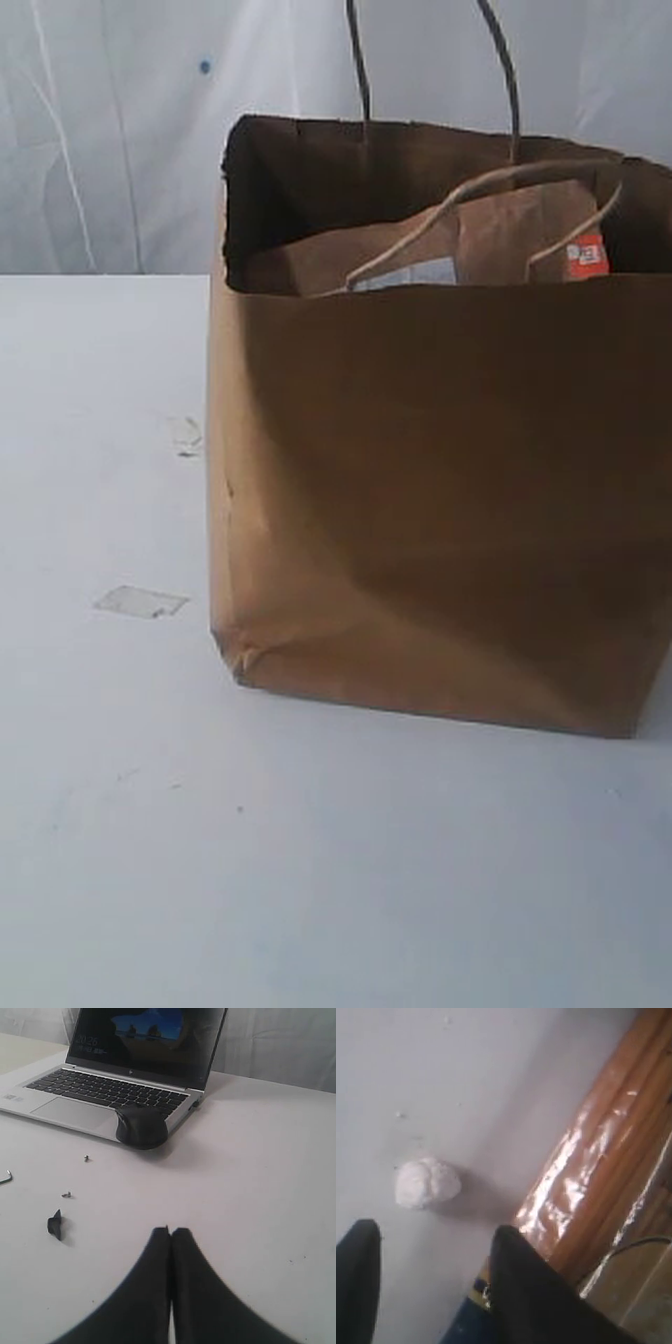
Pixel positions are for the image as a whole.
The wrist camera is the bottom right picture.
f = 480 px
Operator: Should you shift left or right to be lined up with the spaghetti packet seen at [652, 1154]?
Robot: right
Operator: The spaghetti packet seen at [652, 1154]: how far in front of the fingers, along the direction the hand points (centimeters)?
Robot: 2.8 centimeters
